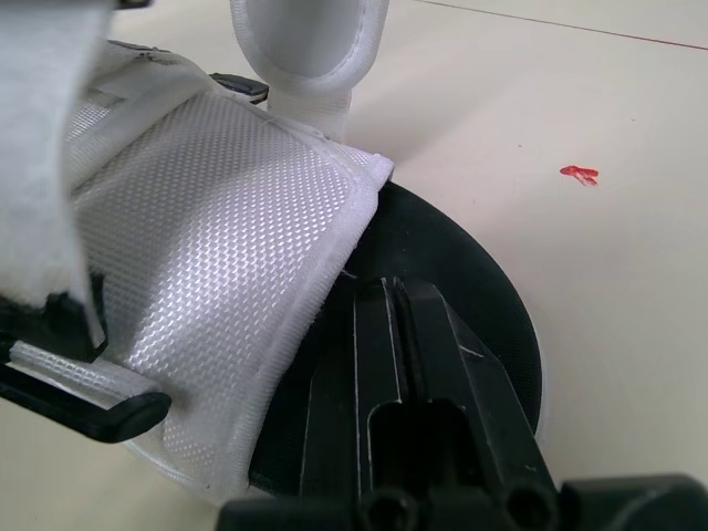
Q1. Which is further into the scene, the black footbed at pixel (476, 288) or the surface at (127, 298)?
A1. black footbed at pixel (476, 288)

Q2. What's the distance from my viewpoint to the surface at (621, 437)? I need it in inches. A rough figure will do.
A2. 4

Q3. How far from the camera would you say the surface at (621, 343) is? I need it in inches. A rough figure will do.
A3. 4

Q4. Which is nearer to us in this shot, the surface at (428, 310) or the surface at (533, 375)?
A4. surface at (428, 310)

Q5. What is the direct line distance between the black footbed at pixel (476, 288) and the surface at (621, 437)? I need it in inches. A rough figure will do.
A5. 2

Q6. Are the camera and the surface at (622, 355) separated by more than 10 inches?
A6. no

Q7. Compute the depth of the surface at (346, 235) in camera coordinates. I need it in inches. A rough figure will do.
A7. 3

